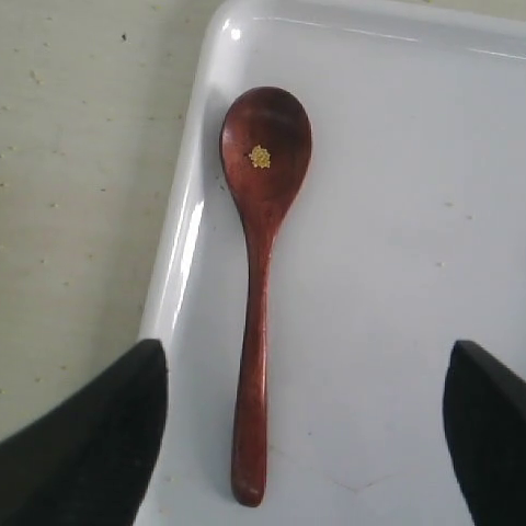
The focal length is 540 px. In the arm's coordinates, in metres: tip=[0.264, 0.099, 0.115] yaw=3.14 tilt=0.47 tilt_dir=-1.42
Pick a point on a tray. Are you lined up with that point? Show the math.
Tray: pixel (459, 210)
Spot straight below the gripper: (326, 340)
Offset right in the image ≈ 0.062 m
Offset up in the image ≈ 0.061 m
Image right, in the arm's axes = (cos(yaw), sin(yaw)) = (cos(3.14), sin(3.14)) = (-1.000, 0.002)
Image up, in the arm's axes = (-sin(yaw), cos(yaw)) = (-0.002, -1.000)
Move = offset right × image right + offset up × image up = 0.062 × (-1.000, 0.002) + 0.061 × (-0.002, -1.000) = (-0.062, -0.061) m
Target = tip + move = (0.264, 0.099) + (-0.062, -0.061) = (0.202, 0.038) m
Distance to move = √((-0.062)² + (-0.061)²) = 0.087 m
Lined up (within 0.02 m)? 0.087 ≥ 0.02, so no
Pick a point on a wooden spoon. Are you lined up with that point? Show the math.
Wooden spoon: pixel (266, 134)
Spot straight below the gripper: (326, 340)
Offset right in the image ≈ -0.028 m
Offset up in the image ≈ 0.094 m
Image right, in the arm's axes = (cos(yaw), sin(yaw)) = (cos(3.14), sin(3.14)) = (-1.000, 0.002)
Image up, in the arm's axes = (-sin(yaw), cos(yaw)) = (-0.002, -1.000)
Move = offset right × image right + offset up × image up = -0.028 × (-1.000, 0.002) + 0.094 × (-0.002, -1.000) = (0.028, -0.094) m
Target = tip + move = (0.264, 0.099) + (0.028, -0.094) = (0.292, 0.005) m
Distance to move = √(0.028² + (-0.094)²) = 0.098 m
Lined up (within 0.02 m)? 0.098 ≥ 0.02, so no
